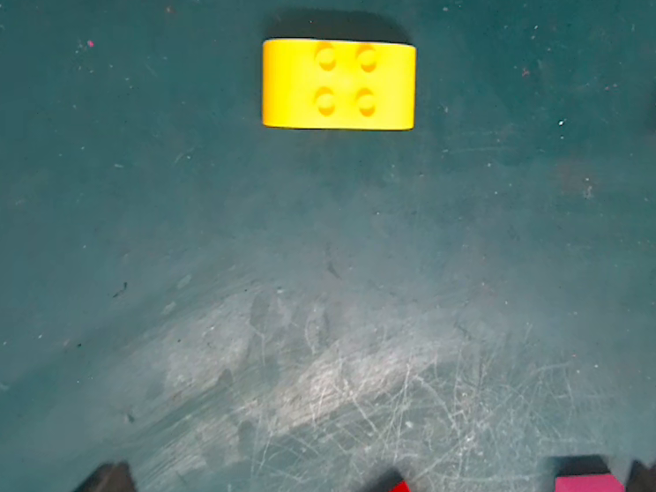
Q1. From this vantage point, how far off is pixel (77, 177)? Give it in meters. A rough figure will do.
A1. About 0.24 meters.

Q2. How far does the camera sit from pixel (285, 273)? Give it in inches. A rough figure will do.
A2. About 10 inches.

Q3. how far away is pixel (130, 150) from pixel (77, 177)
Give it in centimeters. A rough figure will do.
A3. About 2 centimeters.

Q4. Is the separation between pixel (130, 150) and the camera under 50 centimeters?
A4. Yes.

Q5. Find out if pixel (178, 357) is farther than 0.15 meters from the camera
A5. Yes.

